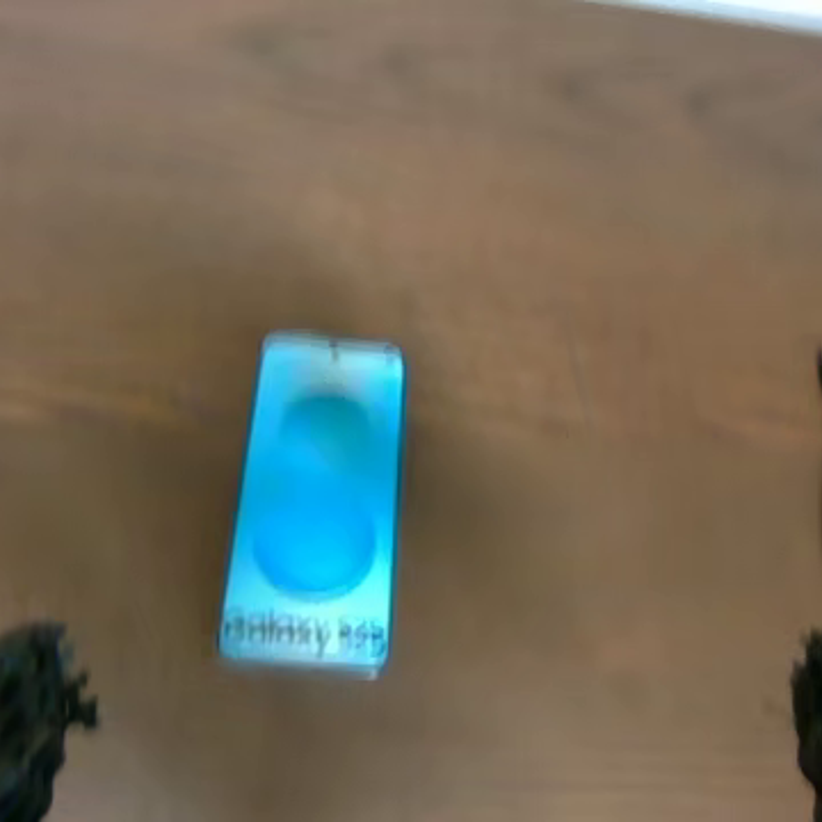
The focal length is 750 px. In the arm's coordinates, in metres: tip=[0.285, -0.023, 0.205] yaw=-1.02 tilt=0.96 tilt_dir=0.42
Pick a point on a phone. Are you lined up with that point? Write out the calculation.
Phone: at (316, 528)
Where the gripper would land if lowered straight down: (317, 759)
Offset right in the picture ≈ -0.007 m
Offset up in the picture ≈ 0.088 m
Picture right, in the arm's axes = (cos(yaw), sin(yaw)) = (cos(-1.02), sin(-1.02)) = (0.523, -0.852)
Picture up, in the arm's axes = (-sin(yaw), cos(yaw)) = (0.852, 0.523)
Move = offset right · picture right + offset up · picture up = -0.007 · (0.523, -0.852) + 0.088 · (0.852, 0.523) = (0.071, 0.052) m
New position = tip + move = (0.285, -0.023) + (0.071, 0.052) = (0.356, 0.029) m
Length of the move = √(0.071² + 0.052²) = 0.088 m
Lined up (within 0.02 m)? 0.088 ≥ 0.02, so no
